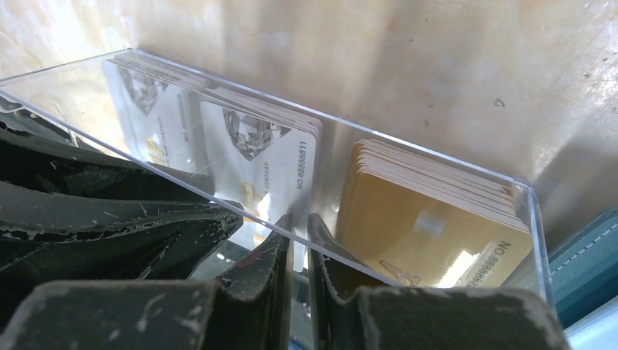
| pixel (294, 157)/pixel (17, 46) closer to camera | Pixel (294, 157) |
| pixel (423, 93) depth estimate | 10.6 centimeters |
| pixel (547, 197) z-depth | 10.5 centimeters |
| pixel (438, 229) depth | 10.0 centimeters |
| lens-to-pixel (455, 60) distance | 9.6 centimeters |
